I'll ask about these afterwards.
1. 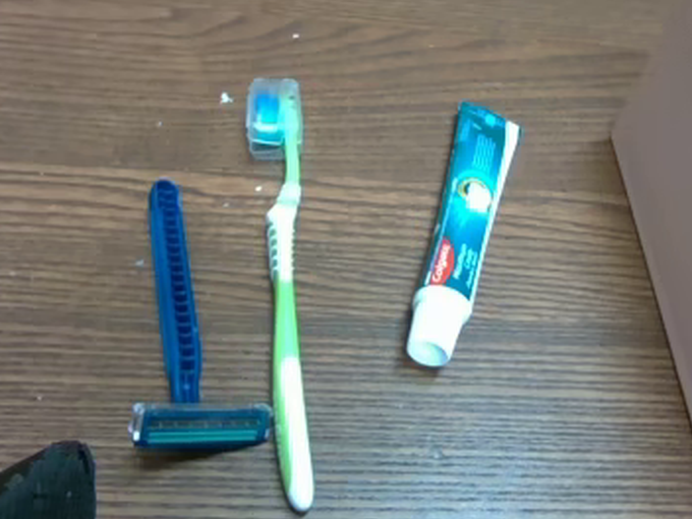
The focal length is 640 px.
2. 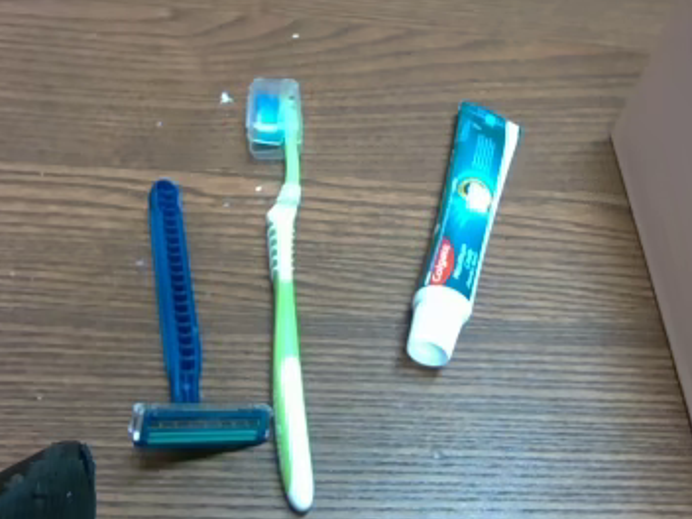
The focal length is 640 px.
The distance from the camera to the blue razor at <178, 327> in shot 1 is 21.8 cm.
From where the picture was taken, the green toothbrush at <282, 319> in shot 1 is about 23.0 cm away.
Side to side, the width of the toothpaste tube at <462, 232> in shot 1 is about 2.1 cm.
